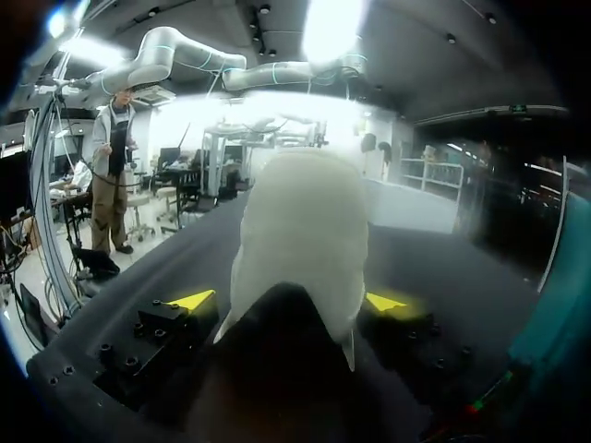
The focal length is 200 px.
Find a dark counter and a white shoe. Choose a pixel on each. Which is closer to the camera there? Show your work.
Dark counter: pixel (185, 258), depth ≈ 20.8 cm
White shoe: pixel (300, 231), depth ≈ 6.6 cm
Comparison: 6.6 < 20.8
Answer: white shoe
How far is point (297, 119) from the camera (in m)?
1.545
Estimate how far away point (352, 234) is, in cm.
7.0
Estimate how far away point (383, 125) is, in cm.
420.1
